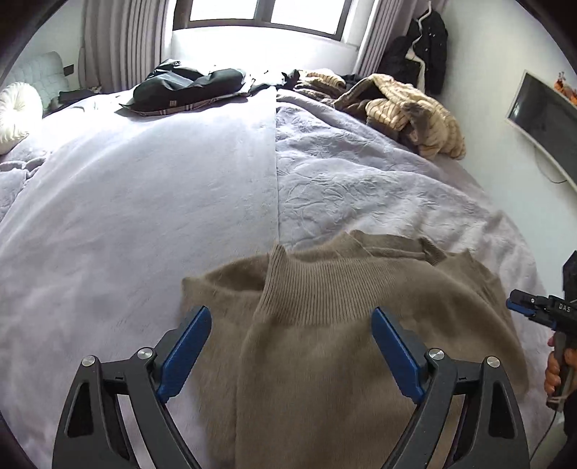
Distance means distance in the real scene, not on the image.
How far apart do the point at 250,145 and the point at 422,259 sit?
33.7cm

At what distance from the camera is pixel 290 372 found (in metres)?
0.15

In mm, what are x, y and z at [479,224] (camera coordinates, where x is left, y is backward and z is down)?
(-411, -353, -46)

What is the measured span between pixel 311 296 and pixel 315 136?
0.35 meters

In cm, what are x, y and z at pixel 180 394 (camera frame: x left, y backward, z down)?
(8.7, -13.1, 11.9)

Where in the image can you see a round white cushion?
(14,112)

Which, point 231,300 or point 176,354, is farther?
point 231,300

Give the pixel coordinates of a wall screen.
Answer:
[545,115]

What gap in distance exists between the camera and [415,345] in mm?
75

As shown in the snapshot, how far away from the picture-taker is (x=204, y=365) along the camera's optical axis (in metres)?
0.14

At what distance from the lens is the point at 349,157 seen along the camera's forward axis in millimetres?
417

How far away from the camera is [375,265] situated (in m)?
0.23

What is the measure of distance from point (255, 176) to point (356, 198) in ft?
0.50

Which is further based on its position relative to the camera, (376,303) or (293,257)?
(293,257)

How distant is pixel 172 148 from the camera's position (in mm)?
305

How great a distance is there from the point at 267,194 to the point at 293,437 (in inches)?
10.80

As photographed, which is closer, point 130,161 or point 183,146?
point 130,161

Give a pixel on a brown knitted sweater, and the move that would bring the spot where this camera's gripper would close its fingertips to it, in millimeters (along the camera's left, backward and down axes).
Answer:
(325,343), offset (-28, -33, 43)

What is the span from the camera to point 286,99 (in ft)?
1.80

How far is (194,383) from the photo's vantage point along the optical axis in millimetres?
134

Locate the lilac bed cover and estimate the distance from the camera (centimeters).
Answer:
(144,224), 21.4 centimeters
